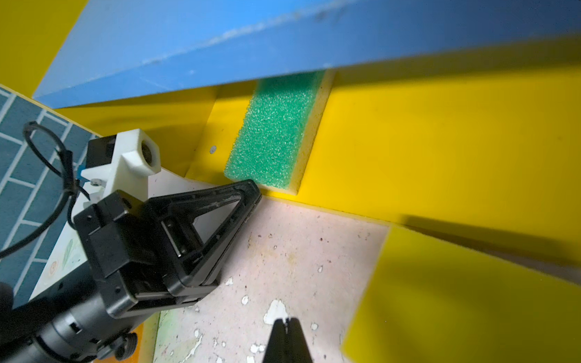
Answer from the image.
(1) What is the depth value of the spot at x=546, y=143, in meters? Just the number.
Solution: 0.128
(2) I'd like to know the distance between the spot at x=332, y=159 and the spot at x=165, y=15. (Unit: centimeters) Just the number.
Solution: 13.3
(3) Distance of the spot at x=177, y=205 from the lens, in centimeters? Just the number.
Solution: 15.6
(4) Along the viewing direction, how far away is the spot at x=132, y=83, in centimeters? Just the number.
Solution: 9.4
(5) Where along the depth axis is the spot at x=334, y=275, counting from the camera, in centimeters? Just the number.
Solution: 16.3
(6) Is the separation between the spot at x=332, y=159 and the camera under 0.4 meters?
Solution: Yes
